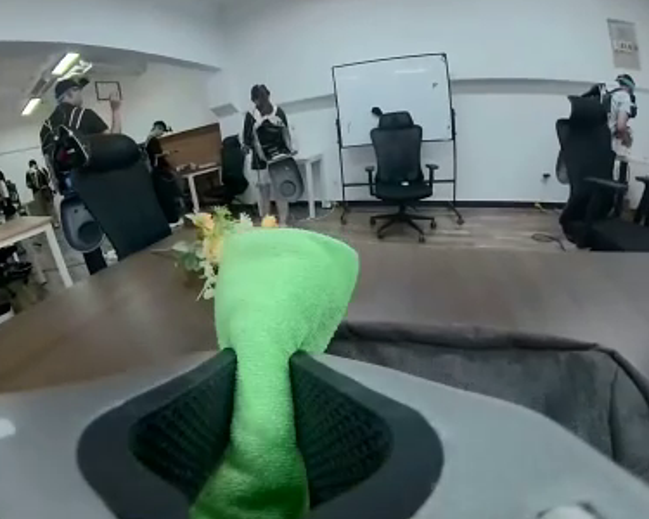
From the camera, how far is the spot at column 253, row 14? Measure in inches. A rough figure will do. 93 in.
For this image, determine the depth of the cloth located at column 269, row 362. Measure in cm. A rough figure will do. 10 cm.
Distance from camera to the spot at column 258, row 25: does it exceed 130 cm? Yes.
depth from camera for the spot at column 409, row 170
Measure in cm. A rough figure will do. 247 cm.
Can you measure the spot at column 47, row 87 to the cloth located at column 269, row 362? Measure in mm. 5625 mm.
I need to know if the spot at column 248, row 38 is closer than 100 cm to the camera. No.
